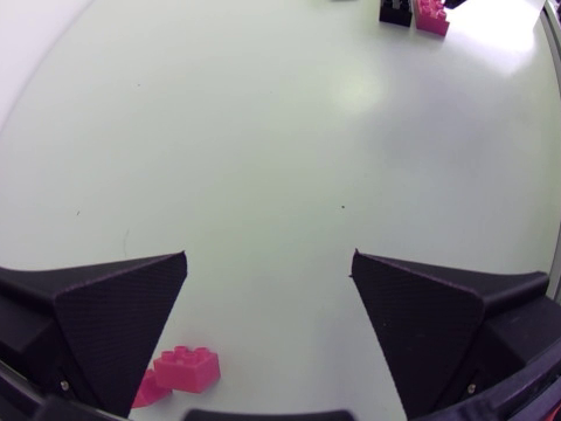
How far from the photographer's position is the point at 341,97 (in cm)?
18.1

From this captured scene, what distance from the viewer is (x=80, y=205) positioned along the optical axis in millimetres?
207

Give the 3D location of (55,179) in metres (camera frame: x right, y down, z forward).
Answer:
(-0.261, -0.030, 0.225)

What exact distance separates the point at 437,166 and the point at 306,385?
0.548 ft

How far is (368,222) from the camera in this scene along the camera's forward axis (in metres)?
0.159

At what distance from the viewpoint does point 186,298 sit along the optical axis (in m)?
0.169

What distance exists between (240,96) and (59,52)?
49.1cm

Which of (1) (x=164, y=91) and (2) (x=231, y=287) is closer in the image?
(2) (x=231, y=287)

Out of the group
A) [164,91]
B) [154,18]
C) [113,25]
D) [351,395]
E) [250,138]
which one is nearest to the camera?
[351,395]

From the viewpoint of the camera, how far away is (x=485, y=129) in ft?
0.506

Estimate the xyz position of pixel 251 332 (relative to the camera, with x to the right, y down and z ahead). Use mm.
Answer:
(-17, 78, 157)

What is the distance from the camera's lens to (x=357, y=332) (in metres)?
0.146

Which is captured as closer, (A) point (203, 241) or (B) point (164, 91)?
(A) point (203, 241)

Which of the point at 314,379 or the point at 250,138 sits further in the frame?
the point at 250,138

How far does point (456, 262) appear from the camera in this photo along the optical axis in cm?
14.2

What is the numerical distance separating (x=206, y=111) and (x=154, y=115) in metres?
0.055

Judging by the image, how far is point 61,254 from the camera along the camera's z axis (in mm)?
200

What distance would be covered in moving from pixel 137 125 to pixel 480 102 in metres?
0.305

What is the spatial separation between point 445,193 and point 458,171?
21mm

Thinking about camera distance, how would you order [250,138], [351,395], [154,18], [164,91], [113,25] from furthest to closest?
[113,25], [154,18], [164,91], [250,138], [351,395]

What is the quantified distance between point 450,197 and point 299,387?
0.158 m

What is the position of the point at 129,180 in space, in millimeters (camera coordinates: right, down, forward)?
(-129, -24, 200)

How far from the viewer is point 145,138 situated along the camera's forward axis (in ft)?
0.677
